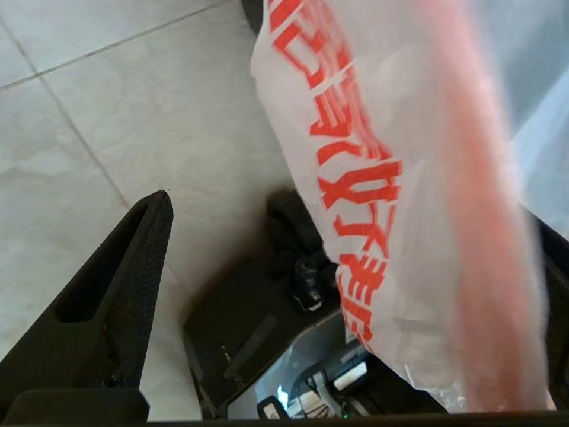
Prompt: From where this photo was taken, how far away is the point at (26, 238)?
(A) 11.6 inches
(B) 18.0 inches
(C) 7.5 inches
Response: (B) 18.0 inches

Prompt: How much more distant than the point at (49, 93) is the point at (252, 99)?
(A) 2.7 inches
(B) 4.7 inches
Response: (B) 4.7 inches

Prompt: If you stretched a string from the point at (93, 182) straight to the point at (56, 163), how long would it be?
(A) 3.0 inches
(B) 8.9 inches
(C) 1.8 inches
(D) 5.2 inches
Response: (C) 1.8 inches

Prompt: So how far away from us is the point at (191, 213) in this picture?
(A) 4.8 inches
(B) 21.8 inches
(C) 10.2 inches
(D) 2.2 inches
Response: (B) 21.8 inches

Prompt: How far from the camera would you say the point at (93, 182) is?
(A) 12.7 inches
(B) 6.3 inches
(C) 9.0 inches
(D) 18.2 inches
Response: (D) 18.2 inches

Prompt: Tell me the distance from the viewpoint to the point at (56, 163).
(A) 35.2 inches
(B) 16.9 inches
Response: (B) 16.9 inches

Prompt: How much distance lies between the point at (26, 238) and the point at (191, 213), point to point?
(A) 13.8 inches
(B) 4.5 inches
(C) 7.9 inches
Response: (C) 7.9 inches

